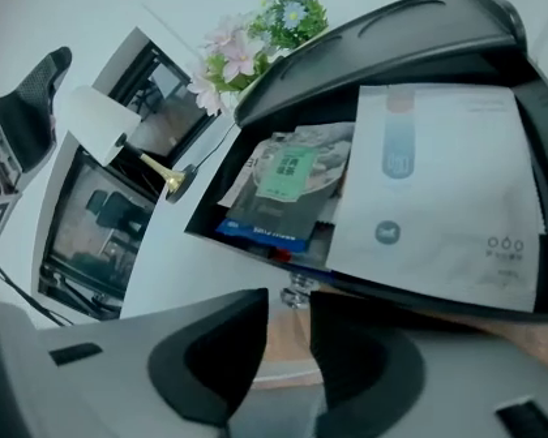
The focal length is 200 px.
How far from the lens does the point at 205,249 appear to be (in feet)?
0.856

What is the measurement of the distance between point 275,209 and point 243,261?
0.282 feet

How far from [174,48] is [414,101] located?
1096 millimetres

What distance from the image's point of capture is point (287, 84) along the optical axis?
16.9 centimetres

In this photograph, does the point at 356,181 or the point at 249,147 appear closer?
the point at 356,181

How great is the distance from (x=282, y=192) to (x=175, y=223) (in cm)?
36.2

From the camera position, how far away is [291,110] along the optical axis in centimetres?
14.6

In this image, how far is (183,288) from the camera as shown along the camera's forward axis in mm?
250

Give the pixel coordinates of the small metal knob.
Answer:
[294, 290]

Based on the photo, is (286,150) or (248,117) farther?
(248,117)

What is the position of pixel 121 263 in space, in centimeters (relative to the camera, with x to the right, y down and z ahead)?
(-183.0, 57.9, 207.6)

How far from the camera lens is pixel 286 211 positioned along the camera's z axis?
128mm

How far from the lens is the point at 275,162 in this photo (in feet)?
0.476

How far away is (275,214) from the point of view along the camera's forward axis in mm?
133

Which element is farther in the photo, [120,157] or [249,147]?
[120,157]

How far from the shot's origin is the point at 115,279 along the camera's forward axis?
2.084m

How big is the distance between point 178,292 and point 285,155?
0.767 ft

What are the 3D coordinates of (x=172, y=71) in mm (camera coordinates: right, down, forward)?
(-641, -883, 940)
